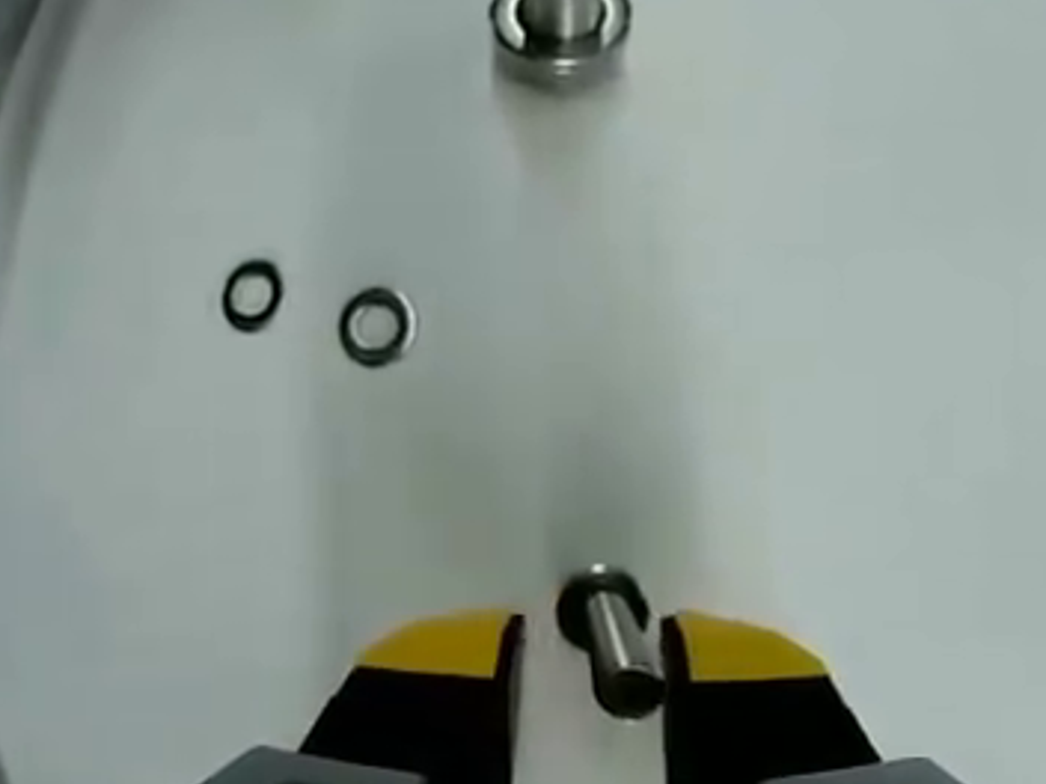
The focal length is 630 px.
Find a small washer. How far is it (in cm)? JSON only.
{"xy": [375, 307], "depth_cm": 14.9}
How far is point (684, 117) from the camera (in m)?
0.160
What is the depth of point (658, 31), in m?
0.167
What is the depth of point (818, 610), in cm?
13.3
